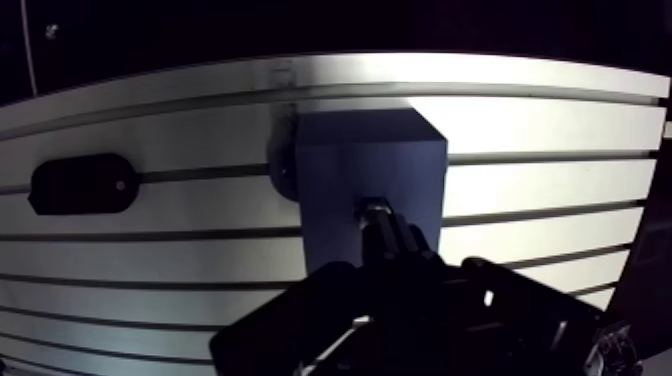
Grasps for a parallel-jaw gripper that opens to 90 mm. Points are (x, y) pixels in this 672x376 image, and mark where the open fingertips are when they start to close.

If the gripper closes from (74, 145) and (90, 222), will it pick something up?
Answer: Yes

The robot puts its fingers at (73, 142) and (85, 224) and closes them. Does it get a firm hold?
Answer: Yes

